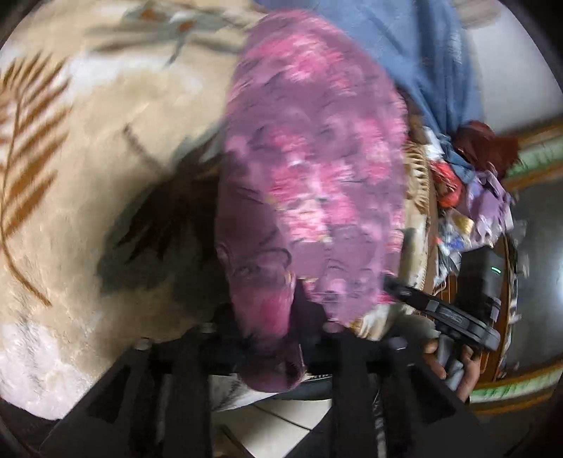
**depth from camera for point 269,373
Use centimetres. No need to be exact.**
Approx. 9 cm

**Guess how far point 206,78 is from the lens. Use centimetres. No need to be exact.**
Approx. 13 cm

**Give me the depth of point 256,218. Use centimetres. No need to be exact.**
Approx. 10 cm

